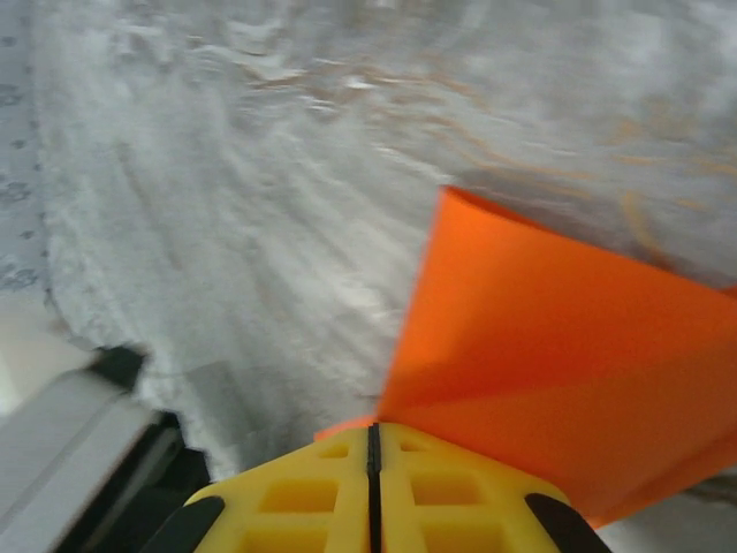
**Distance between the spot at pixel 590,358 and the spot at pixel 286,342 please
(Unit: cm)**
11.1 centimetres

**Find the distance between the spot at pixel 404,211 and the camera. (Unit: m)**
0.117 metres

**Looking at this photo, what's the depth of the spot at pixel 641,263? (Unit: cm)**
7.7 centimetres

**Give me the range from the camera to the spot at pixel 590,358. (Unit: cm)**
8.2 centimetres

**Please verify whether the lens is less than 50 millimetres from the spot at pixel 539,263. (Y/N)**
N

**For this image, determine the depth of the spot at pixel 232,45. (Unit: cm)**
17.1 centimetres

